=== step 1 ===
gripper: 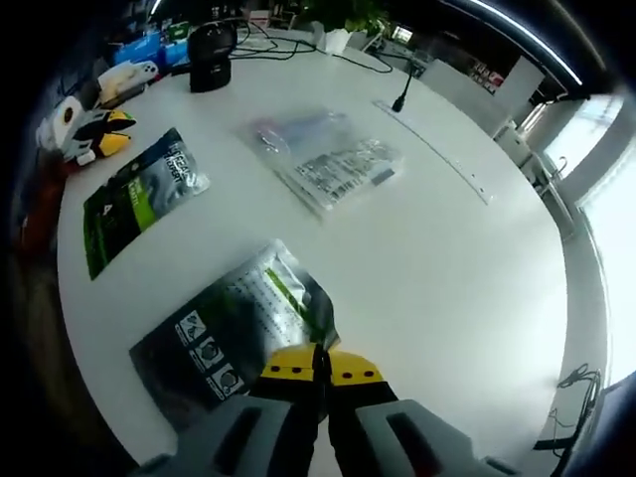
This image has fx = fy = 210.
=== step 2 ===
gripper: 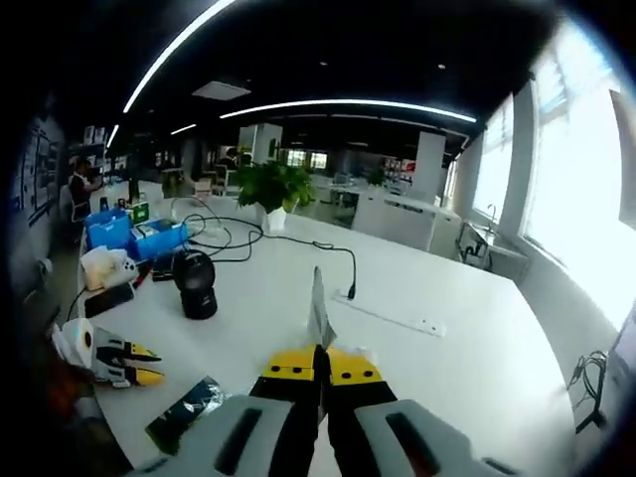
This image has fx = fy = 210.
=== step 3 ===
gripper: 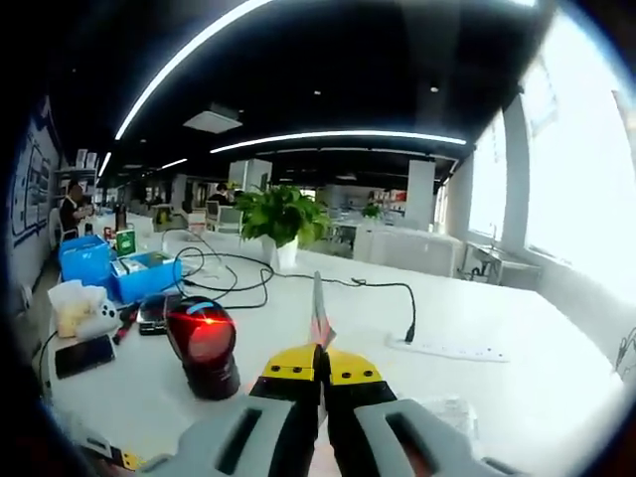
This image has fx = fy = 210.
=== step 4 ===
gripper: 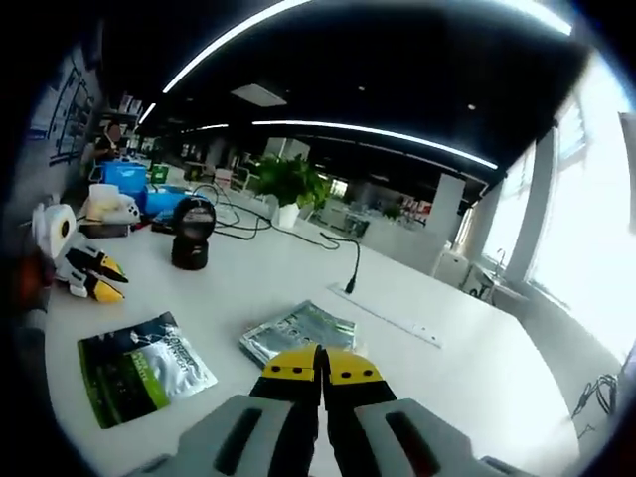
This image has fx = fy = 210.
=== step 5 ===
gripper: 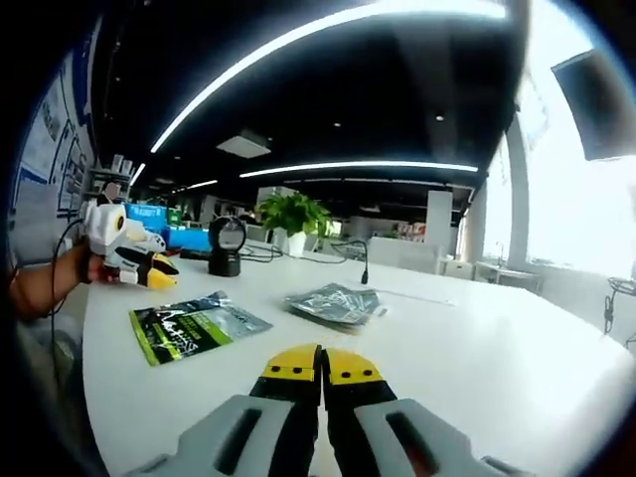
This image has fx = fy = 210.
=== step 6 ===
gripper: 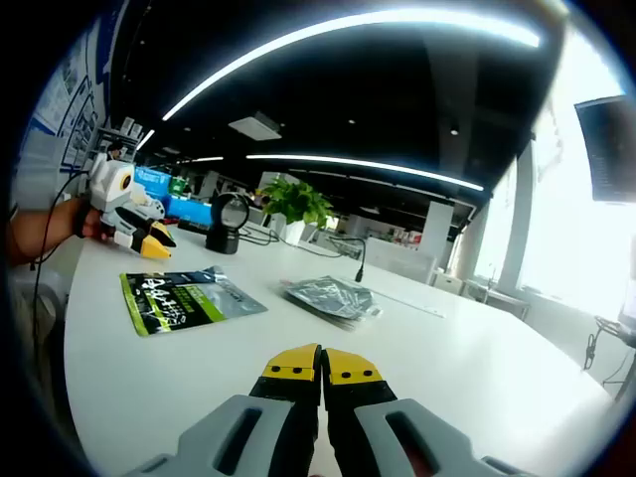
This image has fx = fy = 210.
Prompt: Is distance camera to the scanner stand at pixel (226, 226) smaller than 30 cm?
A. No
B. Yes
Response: A. No

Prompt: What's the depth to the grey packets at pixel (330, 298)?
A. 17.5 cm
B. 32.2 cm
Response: B. 32.2 cm

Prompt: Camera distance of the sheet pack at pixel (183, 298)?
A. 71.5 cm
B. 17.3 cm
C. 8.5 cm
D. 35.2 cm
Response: B. 17.3 cm

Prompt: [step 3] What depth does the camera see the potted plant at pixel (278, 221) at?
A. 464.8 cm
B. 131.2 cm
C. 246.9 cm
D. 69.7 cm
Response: D. 69.7 cm

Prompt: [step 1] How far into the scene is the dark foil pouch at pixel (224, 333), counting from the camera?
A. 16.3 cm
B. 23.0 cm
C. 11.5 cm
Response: C. 11.5 cm

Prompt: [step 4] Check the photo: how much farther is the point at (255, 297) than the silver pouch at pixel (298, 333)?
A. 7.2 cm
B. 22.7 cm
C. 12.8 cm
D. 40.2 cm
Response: A. 7.2 cm

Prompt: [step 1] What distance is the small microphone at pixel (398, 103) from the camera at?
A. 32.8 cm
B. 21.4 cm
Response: A. 32.8 cm

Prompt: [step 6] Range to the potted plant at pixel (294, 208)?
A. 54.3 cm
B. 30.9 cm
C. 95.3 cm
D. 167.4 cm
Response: C. 95.3 cm

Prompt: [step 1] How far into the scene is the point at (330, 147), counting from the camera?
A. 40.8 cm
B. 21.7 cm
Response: B. 21.7 cm

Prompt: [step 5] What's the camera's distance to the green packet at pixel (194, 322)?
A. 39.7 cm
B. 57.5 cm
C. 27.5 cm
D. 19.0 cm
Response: D. 19.0 cm

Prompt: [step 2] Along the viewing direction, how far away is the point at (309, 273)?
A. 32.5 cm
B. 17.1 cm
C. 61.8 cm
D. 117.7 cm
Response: C. 61.8 cm

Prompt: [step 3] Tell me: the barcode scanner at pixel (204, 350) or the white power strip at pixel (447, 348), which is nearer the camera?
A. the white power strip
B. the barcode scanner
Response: B. the barcode scanner

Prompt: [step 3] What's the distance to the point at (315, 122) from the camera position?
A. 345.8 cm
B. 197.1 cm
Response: A. 345.8 cm

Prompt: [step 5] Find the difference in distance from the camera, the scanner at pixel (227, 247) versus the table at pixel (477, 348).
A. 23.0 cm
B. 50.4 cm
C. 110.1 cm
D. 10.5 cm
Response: A. 23.0 cm

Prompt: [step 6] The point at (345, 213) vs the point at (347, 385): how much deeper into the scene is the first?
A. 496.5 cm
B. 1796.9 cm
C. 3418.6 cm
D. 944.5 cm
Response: A. 496.5 cm

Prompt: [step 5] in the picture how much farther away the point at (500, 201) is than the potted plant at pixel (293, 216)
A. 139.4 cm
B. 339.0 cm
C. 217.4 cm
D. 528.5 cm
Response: A. 139.4 cm

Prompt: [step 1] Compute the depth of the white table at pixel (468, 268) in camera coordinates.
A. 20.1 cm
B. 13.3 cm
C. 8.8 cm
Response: A. 20.1 cm

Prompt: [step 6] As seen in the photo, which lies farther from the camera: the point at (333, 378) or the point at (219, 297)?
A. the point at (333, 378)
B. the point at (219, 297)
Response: B. the point at (219, 297)

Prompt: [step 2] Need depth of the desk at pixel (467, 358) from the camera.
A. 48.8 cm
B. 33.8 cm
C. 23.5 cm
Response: B. 33.8 cm

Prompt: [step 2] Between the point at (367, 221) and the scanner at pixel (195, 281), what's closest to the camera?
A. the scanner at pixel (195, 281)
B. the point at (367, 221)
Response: A. the scanner at pixel (195, 281)

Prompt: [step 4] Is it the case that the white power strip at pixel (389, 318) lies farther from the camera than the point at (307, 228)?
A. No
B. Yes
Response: A. No

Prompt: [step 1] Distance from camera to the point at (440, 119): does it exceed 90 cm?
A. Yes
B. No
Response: B. No

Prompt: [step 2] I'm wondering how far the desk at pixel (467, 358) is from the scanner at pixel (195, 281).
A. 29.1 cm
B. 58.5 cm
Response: B. 58.5 cm

